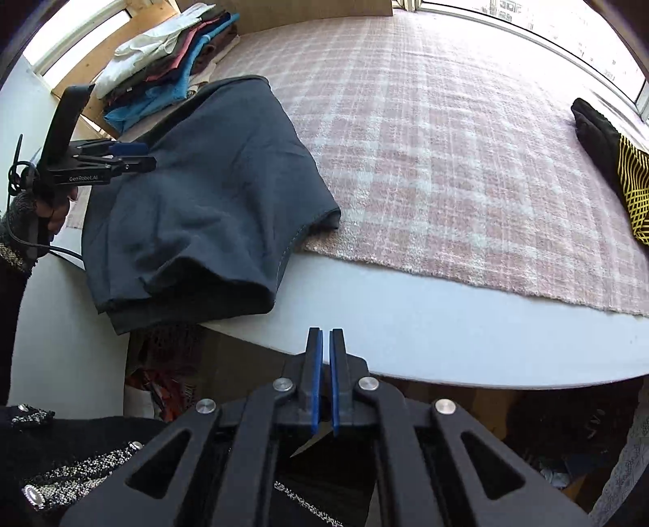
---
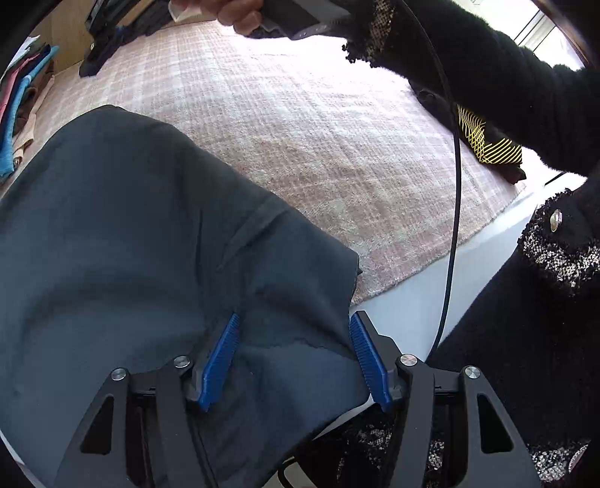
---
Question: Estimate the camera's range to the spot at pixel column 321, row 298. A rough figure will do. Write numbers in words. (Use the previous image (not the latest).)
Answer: Twenty-one centimetres.

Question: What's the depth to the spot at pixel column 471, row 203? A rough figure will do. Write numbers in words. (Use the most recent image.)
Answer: Twenty-one centimetres.

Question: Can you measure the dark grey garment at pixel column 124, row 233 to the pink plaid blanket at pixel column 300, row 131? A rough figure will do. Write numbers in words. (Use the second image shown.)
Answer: Fifteen centimetres.

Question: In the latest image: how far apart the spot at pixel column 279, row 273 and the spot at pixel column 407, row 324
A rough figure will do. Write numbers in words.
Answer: Ten centimetres.

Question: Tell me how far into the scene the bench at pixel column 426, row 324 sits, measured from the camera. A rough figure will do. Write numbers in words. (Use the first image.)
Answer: Eighteen centimetres.

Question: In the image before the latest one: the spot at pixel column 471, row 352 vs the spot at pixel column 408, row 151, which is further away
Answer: The spot at pixel column 408, row 151.

